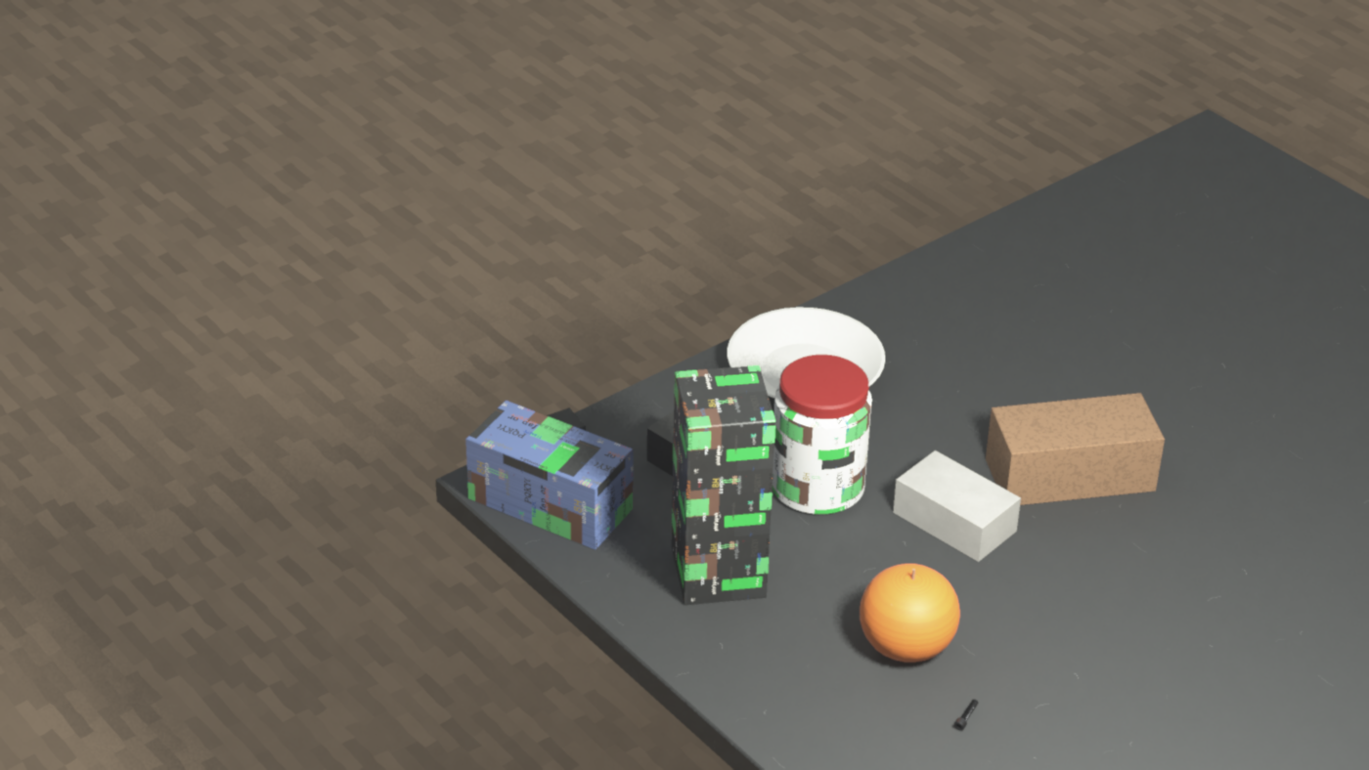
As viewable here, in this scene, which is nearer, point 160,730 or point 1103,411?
point 1103,411

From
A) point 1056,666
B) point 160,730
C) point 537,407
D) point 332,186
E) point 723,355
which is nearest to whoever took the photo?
point 1056,666

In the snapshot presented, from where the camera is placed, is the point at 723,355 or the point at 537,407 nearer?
the point at 723,355

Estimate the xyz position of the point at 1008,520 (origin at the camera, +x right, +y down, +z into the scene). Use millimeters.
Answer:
(281, 118, 2210)

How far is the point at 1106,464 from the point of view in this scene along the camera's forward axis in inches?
88.52

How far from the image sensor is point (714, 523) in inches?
82.61

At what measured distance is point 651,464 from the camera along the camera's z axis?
229.7cm

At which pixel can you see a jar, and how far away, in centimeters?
(821, 434), 218.3 centimeters

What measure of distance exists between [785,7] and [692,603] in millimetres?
2363

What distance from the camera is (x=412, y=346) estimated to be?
3585mm

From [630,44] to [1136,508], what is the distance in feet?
7.08

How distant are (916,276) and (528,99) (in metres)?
1.68

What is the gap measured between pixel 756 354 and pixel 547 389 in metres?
1.13

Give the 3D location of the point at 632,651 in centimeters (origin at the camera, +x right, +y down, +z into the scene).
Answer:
(-4.3, 22.1, 210.7)

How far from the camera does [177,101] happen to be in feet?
13.40

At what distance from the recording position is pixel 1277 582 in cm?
218.6

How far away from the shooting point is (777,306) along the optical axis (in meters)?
3.68

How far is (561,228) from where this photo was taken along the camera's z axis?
3.82 m
